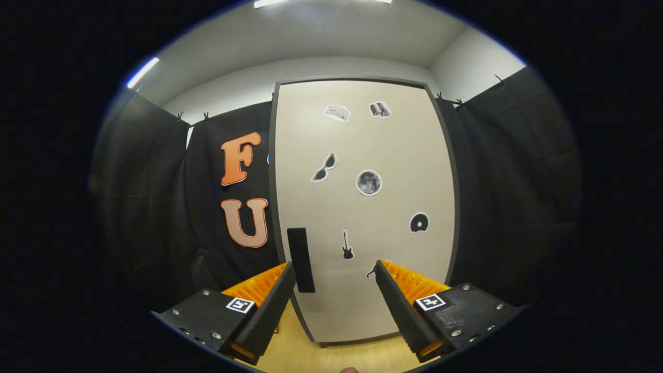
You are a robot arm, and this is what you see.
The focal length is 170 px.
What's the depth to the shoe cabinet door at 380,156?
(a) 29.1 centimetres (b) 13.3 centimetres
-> (a) 29.1 centimetres
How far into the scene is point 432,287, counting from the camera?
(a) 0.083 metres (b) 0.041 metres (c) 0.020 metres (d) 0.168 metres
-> (a) 0.083 metres
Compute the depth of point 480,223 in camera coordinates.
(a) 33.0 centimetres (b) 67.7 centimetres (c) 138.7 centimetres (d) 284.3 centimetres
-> (b) 67.7 centimetres
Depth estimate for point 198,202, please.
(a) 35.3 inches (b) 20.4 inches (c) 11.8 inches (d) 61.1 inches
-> (a) 35.3 inches
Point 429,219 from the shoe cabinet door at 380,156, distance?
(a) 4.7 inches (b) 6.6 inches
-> (b) 6.6 inches
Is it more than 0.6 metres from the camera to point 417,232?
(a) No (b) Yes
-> (a) No
